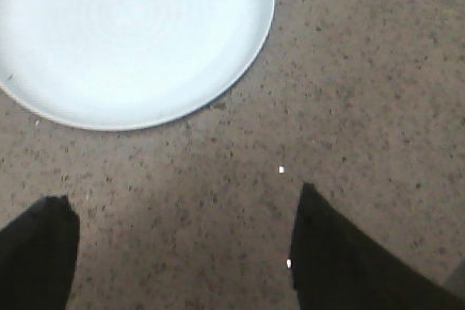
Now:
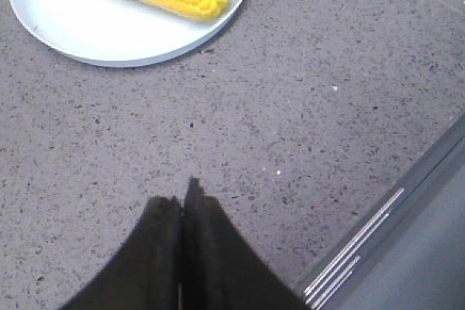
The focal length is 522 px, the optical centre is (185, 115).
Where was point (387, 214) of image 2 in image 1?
out of view
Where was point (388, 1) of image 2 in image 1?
[433, 43]
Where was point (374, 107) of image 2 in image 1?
[417, 184]
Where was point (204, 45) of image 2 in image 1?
[214, 100]
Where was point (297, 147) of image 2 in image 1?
hidden
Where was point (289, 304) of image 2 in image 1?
on the gripper
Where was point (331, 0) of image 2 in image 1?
[363, 40]
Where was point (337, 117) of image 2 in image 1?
[374, 199]
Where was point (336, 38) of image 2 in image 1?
[371, 92]
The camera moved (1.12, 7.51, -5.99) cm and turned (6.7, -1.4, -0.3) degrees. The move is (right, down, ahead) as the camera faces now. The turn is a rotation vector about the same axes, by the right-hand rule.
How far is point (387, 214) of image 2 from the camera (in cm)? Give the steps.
Match in image 1: out of view, so can't triangulate
Depth ≈ 30.0 cm
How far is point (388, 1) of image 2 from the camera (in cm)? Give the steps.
Match in image 1: (433, 43)
Lens distortion: small
Without the rotation = (433, 43) rotated by (-6.7, 1.4, 0.3) degrees = (447, 105)
Parallax in y = 105 - 1 = 104 px
Pixels from centre = 105 - 115 = -10 px
Depth = (focal length · move down - pixels from centre · move ahead) / parallax = (522 · 7.51 - (-10) · (-5.99)) / 104 = (3920.22 - 59.9) / 104 = 3860.32 / 104 = 37.1 cm
